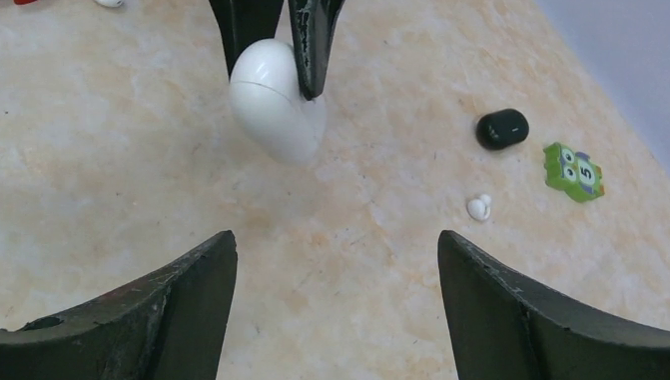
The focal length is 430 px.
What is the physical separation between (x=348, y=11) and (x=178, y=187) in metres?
0.26

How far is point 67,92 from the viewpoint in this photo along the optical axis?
11.49 inches

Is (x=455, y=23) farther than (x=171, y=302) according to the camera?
Yes

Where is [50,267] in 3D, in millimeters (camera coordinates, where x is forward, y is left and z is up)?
(251, 163, -44)

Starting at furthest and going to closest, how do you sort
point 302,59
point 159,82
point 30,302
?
point 159,82 → point 30,302 → point 302,59

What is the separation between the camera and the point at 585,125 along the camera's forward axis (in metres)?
0.53

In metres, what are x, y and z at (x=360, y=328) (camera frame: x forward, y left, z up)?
(0.312, -0.019, -0.099)

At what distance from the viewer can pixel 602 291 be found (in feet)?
1.41

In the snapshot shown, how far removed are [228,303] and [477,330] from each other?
7.7 centimetres

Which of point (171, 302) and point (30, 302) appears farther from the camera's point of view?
point (30, 302)

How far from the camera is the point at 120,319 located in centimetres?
7.7

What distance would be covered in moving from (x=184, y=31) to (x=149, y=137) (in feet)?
0.33

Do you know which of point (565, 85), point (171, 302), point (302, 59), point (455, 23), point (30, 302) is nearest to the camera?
point (171, 302)

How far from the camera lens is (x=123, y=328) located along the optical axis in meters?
0.07

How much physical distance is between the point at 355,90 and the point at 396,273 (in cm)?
16.9

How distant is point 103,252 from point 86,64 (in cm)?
13.6

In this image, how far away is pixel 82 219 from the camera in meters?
0.27

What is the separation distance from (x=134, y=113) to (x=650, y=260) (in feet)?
1.81

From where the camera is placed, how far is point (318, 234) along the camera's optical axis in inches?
12.86

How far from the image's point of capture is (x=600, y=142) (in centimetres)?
53.2

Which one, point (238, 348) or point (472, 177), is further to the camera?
point (472, 177)

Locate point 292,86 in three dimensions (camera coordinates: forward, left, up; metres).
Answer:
(0.157, 0.015, 0.038)

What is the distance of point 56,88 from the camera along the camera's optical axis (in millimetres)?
289
